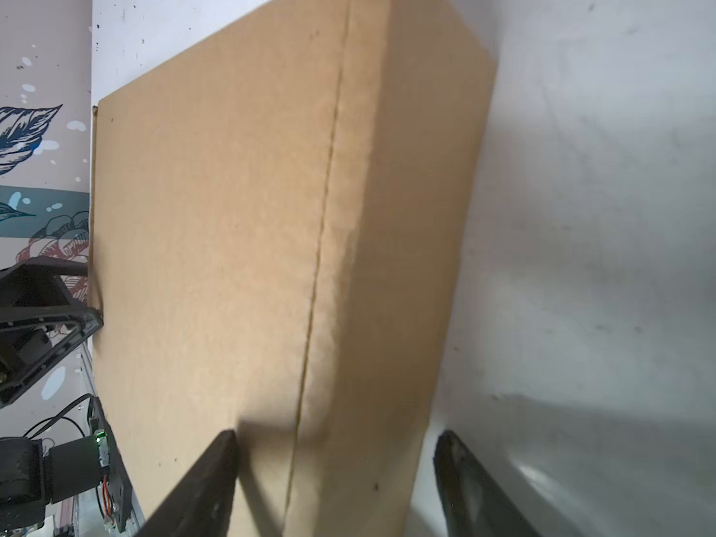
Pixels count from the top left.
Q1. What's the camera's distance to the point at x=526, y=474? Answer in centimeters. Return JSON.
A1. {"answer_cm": 9.3}

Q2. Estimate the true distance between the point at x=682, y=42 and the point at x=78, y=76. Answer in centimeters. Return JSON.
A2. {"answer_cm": 80.4}

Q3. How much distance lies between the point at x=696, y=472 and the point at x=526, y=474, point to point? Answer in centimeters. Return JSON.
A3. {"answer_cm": 3.4}

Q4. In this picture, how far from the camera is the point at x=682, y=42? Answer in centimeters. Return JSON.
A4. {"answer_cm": 6.9}

